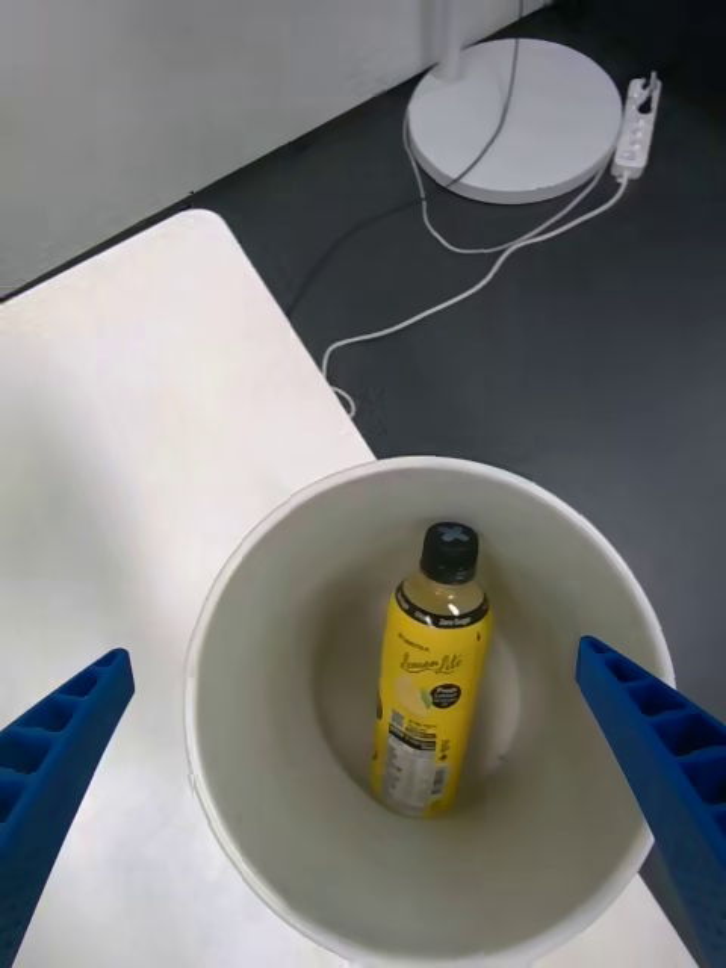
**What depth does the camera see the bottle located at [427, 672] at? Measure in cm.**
33.6 centimetres

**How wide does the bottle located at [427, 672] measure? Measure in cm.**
5.9 centimetres

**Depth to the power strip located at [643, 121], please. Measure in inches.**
61.3 inches

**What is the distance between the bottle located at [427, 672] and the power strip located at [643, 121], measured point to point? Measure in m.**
1.782 metres

